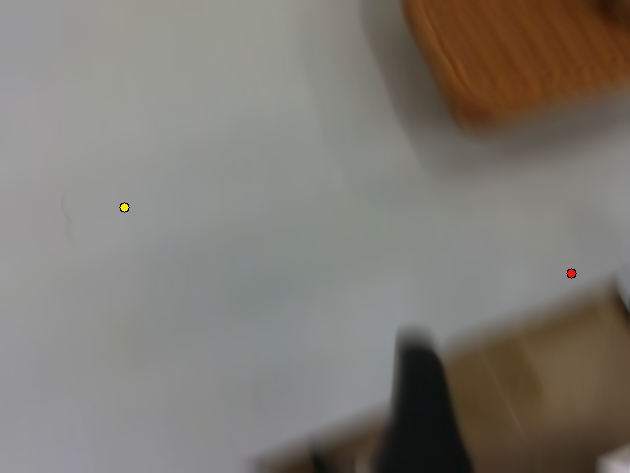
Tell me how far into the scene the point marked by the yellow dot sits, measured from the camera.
Approx. 0.475 m

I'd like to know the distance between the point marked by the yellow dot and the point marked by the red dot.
Approx. 0.346 m

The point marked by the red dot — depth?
Approx. 0.457 m

